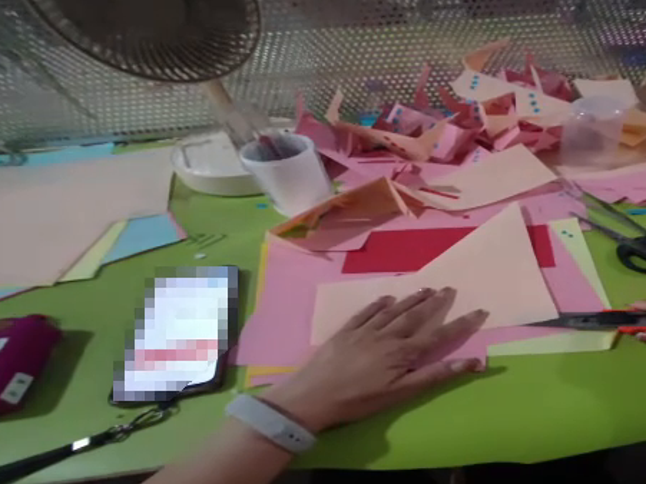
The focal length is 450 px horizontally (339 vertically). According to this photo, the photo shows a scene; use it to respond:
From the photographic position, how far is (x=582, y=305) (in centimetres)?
33.6

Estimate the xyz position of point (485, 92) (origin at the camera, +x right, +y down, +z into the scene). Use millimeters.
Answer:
(195, -246, 536)

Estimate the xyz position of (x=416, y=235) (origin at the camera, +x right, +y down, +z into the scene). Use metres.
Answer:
(0.097, -0.010, 0.476)

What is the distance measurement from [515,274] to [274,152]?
0.968ft

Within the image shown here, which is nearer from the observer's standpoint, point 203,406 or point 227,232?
point 203,406

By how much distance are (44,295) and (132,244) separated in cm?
9.8

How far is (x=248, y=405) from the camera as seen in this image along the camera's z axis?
0.995 ft

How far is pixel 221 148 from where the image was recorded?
0.67 meters

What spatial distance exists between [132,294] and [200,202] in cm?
18.2

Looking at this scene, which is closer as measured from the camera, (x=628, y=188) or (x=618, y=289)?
(x=618, y=289)

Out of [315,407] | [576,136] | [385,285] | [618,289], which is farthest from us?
[576,136]

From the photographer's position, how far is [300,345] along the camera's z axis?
396 millimetres

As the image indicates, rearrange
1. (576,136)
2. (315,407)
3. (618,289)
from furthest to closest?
(576,136) > (618,289) > (315,407)

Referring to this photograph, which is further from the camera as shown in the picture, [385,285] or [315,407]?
[385,285]

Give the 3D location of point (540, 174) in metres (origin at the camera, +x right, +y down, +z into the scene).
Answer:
(0.251, -0.109, 0.491)

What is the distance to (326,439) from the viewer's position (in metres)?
0.31

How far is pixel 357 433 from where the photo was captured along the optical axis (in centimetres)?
30.8

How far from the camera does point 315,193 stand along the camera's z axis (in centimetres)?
51.3

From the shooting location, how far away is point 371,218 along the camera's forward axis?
51.7 centimetres

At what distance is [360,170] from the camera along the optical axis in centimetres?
57.6

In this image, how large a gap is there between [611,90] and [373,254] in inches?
18.77

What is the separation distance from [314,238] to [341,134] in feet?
0.67

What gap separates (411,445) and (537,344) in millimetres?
133
